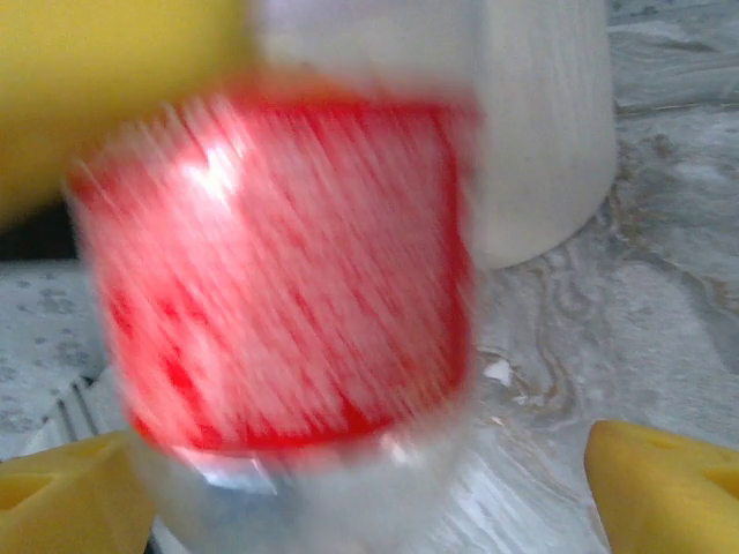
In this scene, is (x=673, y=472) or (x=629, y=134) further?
(x=629, y=134)

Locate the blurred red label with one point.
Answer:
(290, 266)

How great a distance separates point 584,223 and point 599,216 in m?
0.013

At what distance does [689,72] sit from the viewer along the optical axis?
0.405 metres

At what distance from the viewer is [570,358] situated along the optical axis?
32.0 centimetres

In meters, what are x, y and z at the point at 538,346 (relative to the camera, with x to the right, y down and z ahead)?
(0.126, 0.052, 0.337)

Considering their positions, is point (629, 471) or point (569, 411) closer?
point (629, 471)

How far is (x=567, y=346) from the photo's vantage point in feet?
1.067

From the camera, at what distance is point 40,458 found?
0.076 m

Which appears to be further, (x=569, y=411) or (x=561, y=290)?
(x=561, y=290)

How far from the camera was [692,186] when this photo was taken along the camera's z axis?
0.343m

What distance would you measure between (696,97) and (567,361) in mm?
267

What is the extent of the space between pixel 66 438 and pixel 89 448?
67.0 centimetres

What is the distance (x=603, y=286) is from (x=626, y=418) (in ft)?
0.327

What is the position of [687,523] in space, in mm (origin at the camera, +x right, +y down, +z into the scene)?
(46, 36, 65)

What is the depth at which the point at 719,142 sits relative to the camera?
35.2cm

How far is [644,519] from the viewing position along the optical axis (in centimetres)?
7.5

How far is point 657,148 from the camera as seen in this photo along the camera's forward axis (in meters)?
0.378
